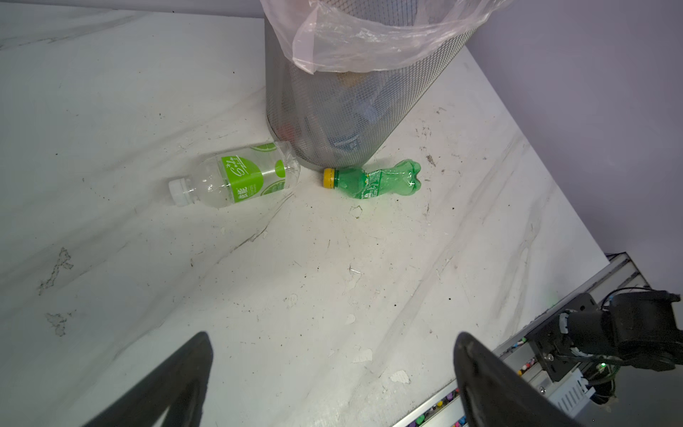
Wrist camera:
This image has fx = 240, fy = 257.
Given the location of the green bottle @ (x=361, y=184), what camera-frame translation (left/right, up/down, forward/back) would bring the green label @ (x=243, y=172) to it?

158 millimeters right, 8 millimeters down and 64 millimeters forward.

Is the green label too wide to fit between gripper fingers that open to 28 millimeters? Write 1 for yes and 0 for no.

1

